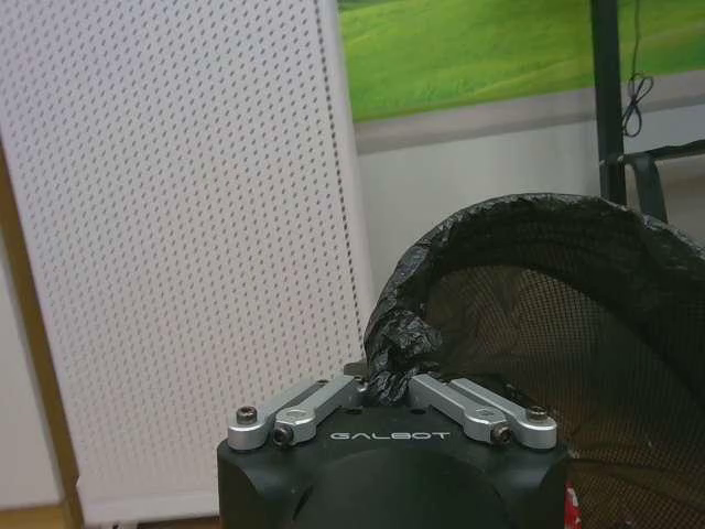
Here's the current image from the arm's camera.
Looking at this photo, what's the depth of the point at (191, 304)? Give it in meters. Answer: The camera is 0.687 meters from the point at (191, 304).
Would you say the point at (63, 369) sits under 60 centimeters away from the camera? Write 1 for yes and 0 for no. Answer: 0
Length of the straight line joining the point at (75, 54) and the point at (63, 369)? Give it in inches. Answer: My estimate is 19.6 inches.
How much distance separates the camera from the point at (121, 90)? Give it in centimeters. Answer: It's about 64.6 centimeters away.
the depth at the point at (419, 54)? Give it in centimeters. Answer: 111.3 centimeters or so.
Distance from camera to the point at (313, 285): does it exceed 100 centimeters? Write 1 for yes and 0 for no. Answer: 0
